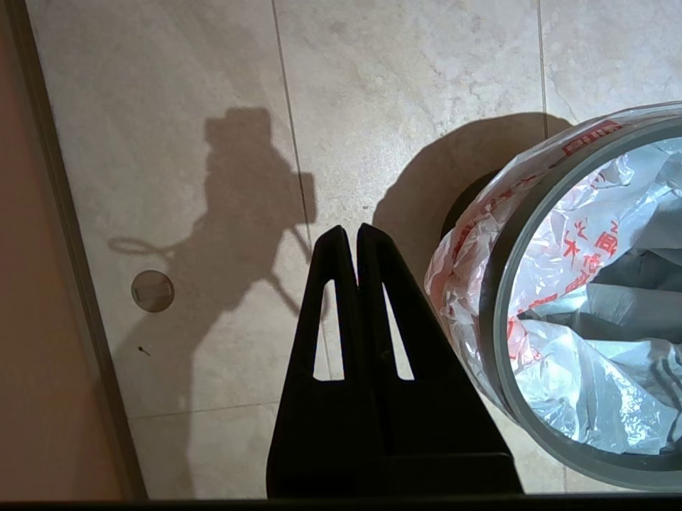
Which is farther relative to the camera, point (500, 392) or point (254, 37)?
point (254, 37)

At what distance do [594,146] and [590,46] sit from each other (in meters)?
0.37

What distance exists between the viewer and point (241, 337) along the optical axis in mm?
642

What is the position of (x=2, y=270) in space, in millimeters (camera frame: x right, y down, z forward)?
(-363, 15, 467)

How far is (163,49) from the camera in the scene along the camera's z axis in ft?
1.92

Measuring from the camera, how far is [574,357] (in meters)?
0.38

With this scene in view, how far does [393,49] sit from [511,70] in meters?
0.15

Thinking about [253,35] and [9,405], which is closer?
[9,405]

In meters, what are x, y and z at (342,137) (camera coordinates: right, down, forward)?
(0.000, -0.154, 0.601)

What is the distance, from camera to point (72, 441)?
1.753 feet

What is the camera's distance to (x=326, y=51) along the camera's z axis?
1.917ft

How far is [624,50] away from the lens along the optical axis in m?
0.58

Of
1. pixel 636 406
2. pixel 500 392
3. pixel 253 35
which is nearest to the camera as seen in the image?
pixel 500 392

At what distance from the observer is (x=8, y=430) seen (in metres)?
0.44

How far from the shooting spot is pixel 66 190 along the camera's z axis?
60.1 centimetres

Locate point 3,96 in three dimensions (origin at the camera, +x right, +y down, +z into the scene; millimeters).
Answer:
(-397, -188, 514)

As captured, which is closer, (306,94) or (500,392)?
(500,392)

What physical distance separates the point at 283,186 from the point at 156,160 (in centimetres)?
17.5

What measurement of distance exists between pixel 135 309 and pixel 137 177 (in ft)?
0.61

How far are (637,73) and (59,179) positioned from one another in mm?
748

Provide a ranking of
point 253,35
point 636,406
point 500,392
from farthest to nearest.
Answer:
point 253,35 > point 636,406 > point 500,392

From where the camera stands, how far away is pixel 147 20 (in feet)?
1.90

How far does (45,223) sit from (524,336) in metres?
0.56
